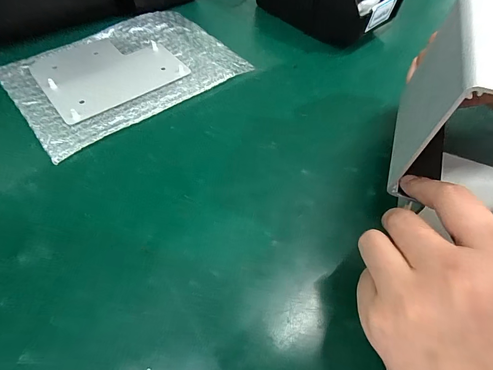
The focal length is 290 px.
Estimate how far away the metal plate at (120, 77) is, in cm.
31.4
